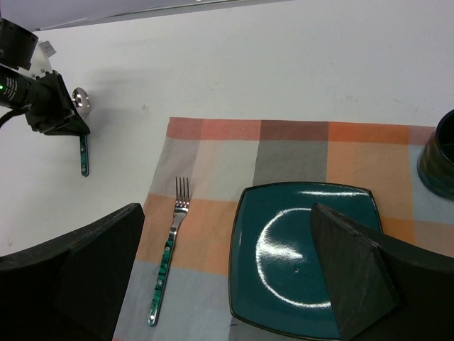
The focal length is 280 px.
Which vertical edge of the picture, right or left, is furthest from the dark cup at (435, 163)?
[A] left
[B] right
[A] left
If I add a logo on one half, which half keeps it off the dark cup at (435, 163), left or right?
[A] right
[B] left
[B] left
